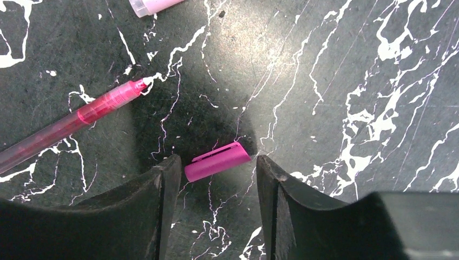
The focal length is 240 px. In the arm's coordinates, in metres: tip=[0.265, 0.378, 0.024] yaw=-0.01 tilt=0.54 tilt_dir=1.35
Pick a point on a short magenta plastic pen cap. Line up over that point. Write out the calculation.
Short magenta plastic pen cap: at (218, 161)
Spot straight below the gripper: (217, 160)
Error right in the image ≈ 0.001 m
Error up in the image ≈ -0.001 m
Image right, in the arm's axes = (cos(yaw), sin(yaw)) = (cos(-0.01), sin(-0.01)) = (1.000, -0.010)
Image up, in the arm's axes = (-sin(yaw), cos(yaw)) = (0.010, 1.000)
Move = error right × image right + error up × image up = 0.001 × (1.000, -0.010) + (-0.001) × (0.010, 1.000) = (0.001, -0.001) m
Goal = tip + move = (0.265, 0.378) + (0.001, -0.001) = (0.266, 0.377) m
Distance to move = √(0.001² + (-0.001)²) = 0.001 m
Lined up before moving (within 0.02 m)? 0.001 < 0.02, so yes
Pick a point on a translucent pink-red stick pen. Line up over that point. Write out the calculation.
Translucent pink-red stick pen: at (70, 124)
Spot straight below the gripper: (217, 160)
Error right in the image ≈ -0.079 m
Error up in the image ≈ 0.029 m
Image right, in the arm's axes = (cos(yaw), sin(yaw)) = (cos(-0.01), sin(-0.01)) = (1.000, -0.010)
Image up, in the arm's axes = (-sin(yaw), cos(yaw)) = (0.010, 1.000)
Move = error right × image right + error up × image up = -0.079 × (1.000, -0.010) + 0.029 × (0.010, 1.000) = (-0.079, 0.030) m
Goal = tip + move = (0.265, 0.378) + (-0.079, 0.030) = (0.186, 0.408) m
Distance to move = √((-0.079)² + 0.030²) = 0.085 m
Lined up before moving (within 0.02 m)? 0.085 ≥ 0.02, so no
